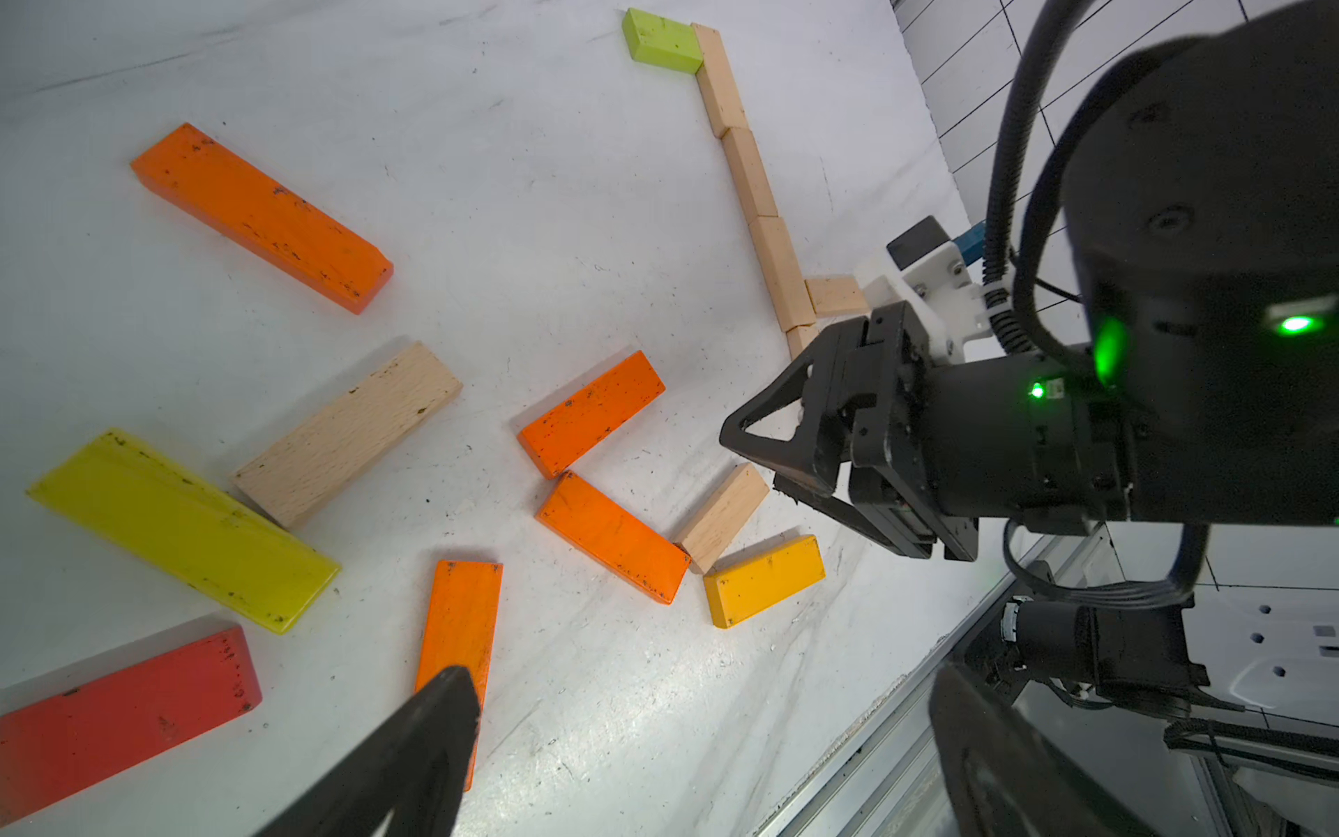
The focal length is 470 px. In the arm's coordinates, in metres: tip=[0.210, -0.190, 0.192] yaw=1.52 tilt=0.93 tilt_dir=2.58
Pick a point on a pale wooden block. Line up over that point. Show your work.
Pale wooden block: pixel (341, 440)
Spot straight below the gripper: (499, 623)
Offset right in the picture ≈ -0.077 m
Offset up in the picture ≈ 0.074 m
Picture right, in the arm's axes = (cos(yaw), sin(yaw)) = (cos(1.52), sin(1.52)) = (0.051, 0.999)
Picture up, in the arm's axes = (-sin(yaw), cos(yaw)) = (-0.999, 0.051)
Move = offset right × picture right + offset up × picture up = -0.077 × (0.051, 0.999) + 0.074 × (-0.999, 0.051) = (-0.078, -0.073) m
Target = tip + move = (0.210, -0.190) + (-0.078, -0.073) = (0.132, -0.263) m
Length of the move = √((-0.078)² + (-0.073)²) = 0.107 m
Lined up before the move (within 0.02 m)? 0.107 ≥ 0.02, so no
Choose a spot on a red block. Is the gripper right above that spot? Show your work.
Red block: pixel (188, 684)
Spot straight below the gripper: (499, 623)
Offset right in the picture ≈ -0.106 m
Offset up in the picture ≈ -0.013 m
Picture right, in the arm's axes = (cos(yaw), sin(yaw)) = (cos(1.52), sin(1.52)) = (0.051, 0.999)
Picture up, in the arm's axes = (-sin(yaw), cos(yaw)) = (-0.999, 0.051)
Move = offset right × picture right + offset up × picture up = -0.106 × (0.051, 0.999) + (-0.013) × (-0.999, 0.051) = (0.008, -0.107) m
Target = tip + move = (0.210, -0.190) + (0.008, -0.107) = (0.218, -0.297) m
Length of the move = √(0.008² + (-0.107)²) = 0.107 m
Lined up (within 0.02 m)? 0.107 ≥ 0.02, so no
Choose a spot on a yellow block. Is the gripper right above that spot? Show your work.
Yellow block: pixel (211, 533)
Spot straight below the gripper: (499, 623)
Offset right in the picture ≈ -0.111 m
Offset up in the picture ≈ 0.035 m
Picture right, in the arm's axes = (cos(yaw), sin(yaw)) = (cos(1.52), sin(1.52)) = (0.051, 0.999)
Picture up, in the arm's axes = (-sin(yaw), cos(yaw)) = (-0.999, 0.051)
Move = offset right × picture right + offset up × picture up = -0.111 × (0.051, 0.999) + 0.035 × (-0.999, 0.051) = (-0.041, -0.109) m
Target = tip + move = (0.210, -0.190) + (-0.041, -0.109) = (0.169, -0.299) m
Length of the move = √((-0.041)² + (-0.109)²) = 0.116 m
Lined up (within 0.02 m)? 0.116 ≥ 0.02, so no
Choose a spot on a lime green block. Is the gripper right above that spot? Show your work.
Lime green block: pixel (662, 42)
Spot straight below the gripper: (499, 623)
Offset right in the picture ≈ 0.070 m
Offset up in the picture ≈ 0.389 m
Picture right, in the arm's axes = (cos(yaw), sin(yaw)) = (cos(1.52), sin(1.52)) = (0.051, 0.999)
Picture up, in the arm's axes = (-sin(yaw), cos(yaw)) = (-0.999, 0.051)
Move = offset right × picture right + offset up × picture up = 0.070 × (0.051, 0.999) + 0.389 × (-0.999, 0.051) = (-0.385, 0.090) m
Target = tip + move = (0.210, -0.190) + (-0.385, 0.090) = (-0.175, -0.100) m
Length of the move = √((-0.385)² + 0.090²) = 0.395 m
Lined up (within 0.02 m)? 0.395 ≥ 0.02, so no
